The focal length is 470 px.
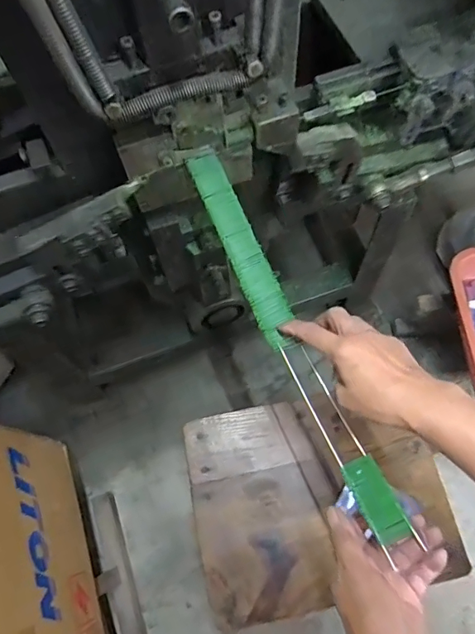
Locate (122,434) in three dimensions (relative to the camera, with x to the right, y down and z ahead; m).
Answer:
(-0.262, 0.266, 1.062)

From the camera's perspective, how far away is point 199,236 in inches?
26.40

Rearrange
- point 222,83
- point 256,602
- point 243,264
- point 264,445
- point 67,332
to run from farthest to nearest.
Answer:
point 67,332 → point 264,445 → point 256,602 → point 243,264 → point 222,83

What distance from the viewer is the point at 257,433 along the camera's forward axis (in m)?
0.64

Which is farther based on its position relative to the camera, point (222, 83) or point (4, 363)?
point (4, 363)

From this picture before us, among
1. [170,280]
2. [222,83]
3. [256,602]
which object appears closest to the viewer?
[222,83]

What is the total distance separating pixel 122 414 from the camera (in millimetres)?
1060

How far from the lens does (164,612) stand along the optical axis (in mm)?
948

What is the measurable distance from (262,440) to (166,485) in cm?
48.4

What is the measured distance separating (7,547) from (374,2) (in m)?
0.83

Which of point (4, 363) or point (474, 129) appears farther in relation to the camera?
point (4, 363)

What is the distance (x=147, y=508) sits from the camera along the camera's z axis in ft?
3.37

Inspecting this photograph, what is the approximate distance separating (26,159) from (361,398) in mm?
453

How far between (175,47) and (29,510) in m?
0.58

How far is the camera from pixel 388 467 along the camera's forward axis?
2.014ft

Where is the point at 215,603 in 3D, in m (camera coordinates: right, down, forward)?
(-0.026, 0.343, 0.559)

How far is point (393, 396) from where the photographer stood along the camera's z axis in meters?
0.37

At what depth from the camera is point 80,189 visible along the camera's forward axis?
1.805 feet

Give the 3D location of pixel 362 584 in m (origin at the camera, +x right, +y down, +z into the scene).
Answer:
(0.093, 0.199, 0.347)

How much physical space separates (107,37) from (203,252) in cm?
33.9

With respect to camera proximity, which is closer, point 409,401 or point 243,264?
point 409,401

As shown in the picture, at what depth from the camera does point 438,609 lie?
39.09 inches

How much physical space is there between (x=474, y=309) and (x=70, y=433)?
89.7 cm
